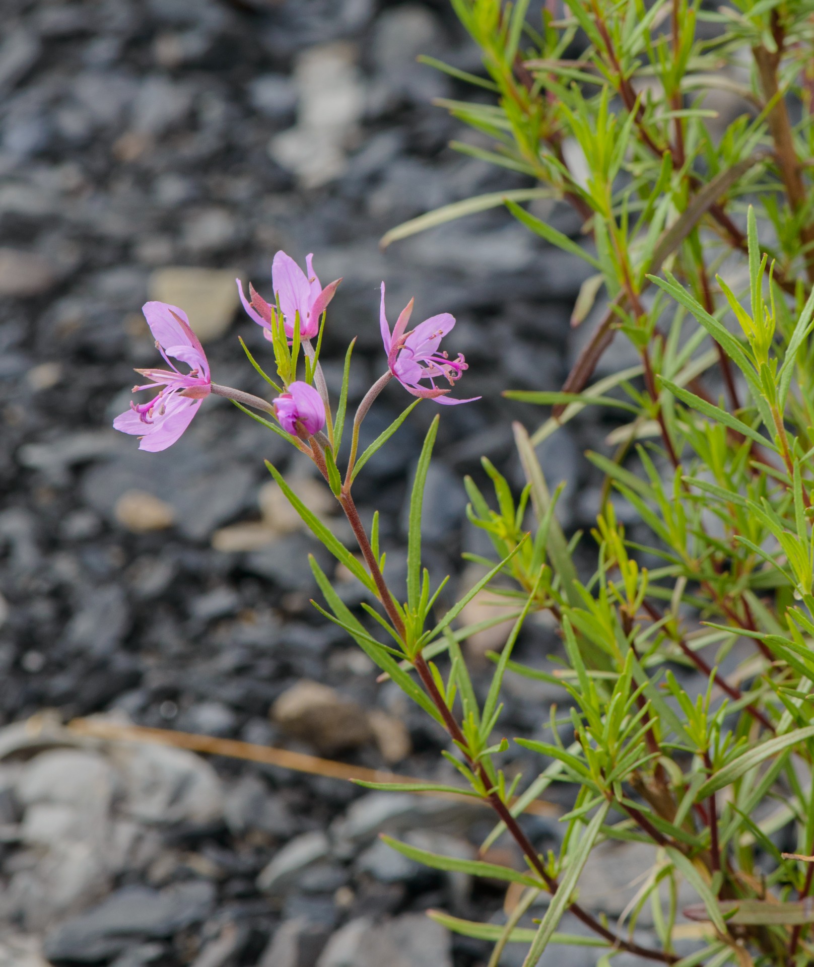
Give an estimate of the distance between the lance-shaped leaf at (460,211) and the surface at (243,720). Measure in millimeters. 207 millimeters
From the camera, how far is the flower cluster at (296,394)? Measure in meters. 0.24 meters
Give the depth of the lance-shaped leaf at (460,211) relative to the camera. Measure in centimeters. 35 centimeters
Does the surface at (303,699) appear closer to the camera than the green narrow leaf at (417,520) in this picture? no
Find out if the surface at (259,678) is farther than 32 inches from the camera no
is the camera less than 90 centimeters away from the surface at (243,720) yes
